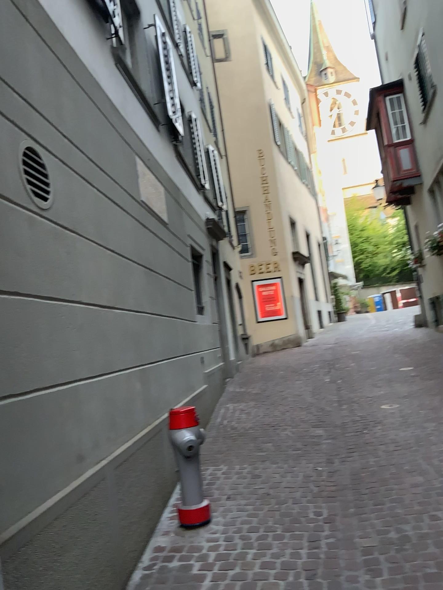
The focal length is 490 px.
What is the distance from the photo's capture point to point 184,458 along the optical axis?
3314 millimetres

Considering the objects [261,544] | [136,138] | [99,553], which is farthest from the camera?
[136,138]

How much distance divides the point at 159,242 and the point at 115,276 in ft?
5.12

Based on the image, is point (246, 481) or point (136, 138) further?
point (136, 138)

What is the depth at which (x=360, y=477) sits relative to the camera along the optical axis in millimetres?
3801

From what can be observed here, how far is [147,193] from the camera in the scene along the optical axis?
4.78 metres

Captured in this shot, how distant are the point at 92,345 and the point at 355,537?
1.89 meters

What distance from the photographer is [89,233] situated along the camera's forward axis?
121 inches

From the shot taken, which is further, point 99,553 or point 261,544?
point 261,544

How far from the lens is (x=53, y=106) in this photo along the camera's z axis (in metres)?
2.80

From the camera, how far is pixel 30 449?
196 centimetres

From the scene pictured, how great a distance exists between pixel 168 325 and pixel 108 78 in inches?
89.6

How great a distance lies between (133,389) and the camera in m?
3.45

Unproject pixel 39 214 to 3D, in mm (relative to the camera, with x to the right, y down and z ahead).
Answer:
(-894, -386, 2410)

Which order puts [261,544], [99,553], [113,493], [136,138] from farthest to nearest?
[136,138]
[261,544]
[113,493]
[99,553]

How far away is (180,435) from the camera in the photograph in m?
3.28

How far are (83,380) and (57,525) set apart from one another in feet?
2.47

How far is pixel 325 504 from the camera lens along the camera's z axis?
3371mm

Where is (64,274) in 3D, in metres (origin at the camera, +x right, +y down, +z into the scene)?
(-0.83, -0.10, 2.58)

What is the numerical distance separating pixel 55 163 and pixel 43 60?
0.61 meters

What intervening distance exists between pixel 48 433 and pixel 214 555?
1375mm

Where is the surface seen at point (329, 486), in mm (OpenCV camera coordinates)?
(803, 1442, 3686)
